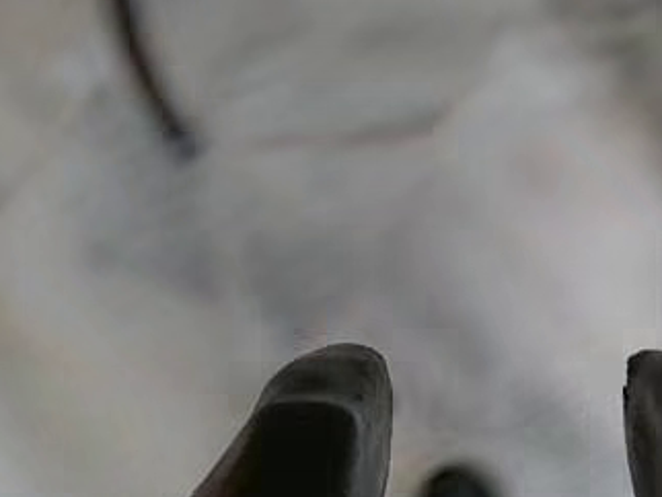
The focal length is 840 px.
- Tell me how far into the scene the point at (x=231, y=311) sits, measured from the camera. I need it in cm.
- Around 67.5 centimeters.
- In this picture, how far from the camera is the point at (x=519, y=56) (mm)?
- Around 651 millimeters.
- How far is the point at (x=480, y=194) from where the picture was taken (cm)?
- Around 64.2 centimeters.
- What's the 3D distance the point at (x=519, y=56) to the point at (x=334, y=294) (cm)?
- Around 23.7 centimeters.
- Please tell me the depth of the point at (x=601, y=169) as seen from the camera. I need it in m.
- Around 0.622 meters.
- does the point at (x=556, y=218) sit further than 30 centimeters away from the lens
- Yes.
